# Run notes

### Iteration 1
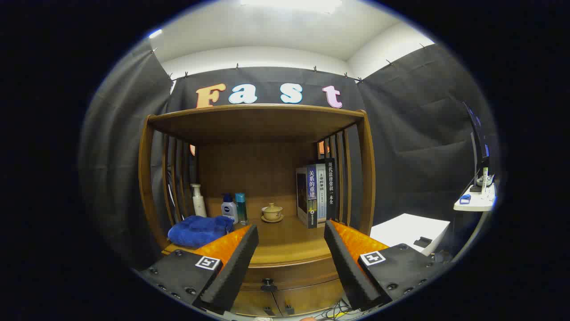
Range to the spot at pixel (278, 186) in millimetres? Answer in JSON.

{"result_mm": 626}

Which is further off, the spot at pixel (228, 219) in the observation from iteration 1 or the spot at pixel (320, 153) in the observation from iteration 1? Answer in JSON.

{"result": "spot at pixel (320, 153) in the observation from iteration 1"}


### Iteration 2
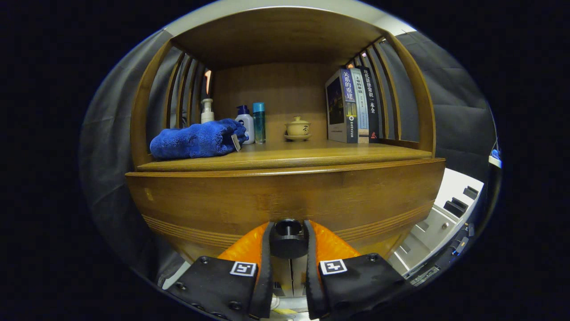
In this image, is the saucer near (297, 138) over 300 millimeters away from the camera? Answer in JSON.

{"result": true}

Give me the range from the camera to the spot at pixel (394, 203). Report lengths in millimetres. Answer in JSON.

{"result_mm": 159}


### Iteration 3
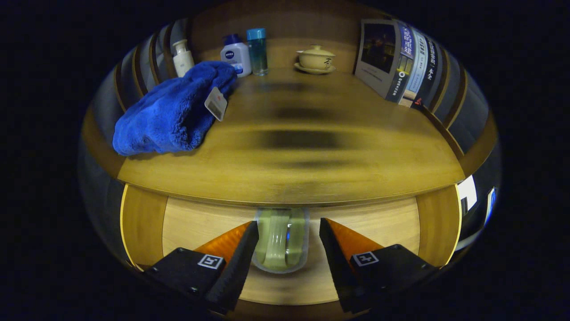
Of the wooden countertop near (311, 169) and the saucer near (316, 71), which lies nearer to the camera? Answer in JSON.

{"result": "wooden countertop"}


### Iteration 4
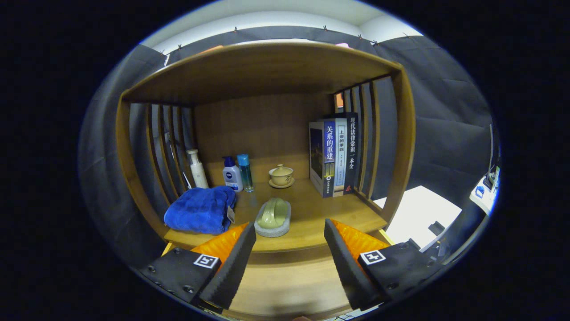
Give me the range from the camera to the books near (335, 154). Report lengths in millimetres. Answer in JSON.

{"result_mm": 369}

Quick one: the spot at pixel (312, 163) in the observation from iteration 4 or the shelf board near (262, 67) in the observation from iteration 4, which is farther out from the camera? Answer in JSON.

{"result": "spot at pixel (312, 163) in the observation from iteration 4"}

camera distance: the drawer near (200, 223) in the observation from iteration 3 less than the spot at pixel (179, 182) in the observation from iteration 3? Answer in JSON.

{"result": false}

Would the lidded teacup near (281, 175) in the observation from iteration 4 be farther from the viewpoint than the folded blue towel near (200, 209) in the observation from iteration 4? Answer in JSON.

{"result": true}

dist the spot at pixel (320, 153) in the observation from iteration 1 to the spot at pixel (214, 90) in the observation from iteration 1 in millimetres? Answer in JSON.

{"result_mm": 971}

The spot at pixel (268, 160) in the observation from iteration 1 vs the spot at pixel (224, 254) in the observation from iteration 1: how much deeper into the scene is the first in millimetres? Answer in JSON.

{"result_mm": 544}

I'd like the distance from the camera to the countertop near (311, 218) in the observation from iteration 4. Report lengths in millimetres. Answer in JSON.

{"result_mm": 325}

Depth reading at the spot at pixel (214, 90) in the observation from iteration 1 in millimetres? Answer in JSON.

{"result_mm": 871}

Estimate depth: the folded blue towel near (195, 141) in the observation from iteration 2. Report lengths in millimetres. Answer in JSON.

{"result_mm": 189}

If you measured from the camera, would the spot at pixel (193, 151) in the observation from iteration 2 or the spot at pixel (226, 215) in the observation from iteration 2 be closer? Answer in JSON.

{"result": "spot at pixel (226, 215) in the observation from iteration 2"}

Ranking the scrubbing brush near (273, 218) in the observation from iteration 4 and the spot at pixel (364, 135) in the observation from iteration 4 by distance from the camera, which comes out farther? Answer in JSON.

{"result": "spot at pixel (364, 135) in the observation from iteration 4"}

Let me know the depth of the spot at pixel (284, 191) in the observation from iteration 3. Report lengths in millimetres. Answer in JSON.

{"result_mm": 99}

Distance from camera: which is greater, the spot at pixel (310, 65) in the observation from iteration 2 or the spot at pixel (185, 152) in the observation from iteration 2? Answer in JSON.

{"result": "spot at pixel (310, 65) in the observation from iteration 2"}

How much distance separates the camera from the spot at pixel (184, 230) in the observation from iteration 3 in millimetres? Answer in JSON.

{"result_mm": 177}

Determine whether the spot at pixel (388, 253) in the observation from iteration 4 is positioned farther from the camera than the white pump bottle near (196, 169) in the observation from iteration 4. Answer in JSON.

{"result": false}

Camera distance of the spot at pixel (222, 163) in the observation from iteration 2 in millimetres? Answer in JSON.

{"result_mm": 159}

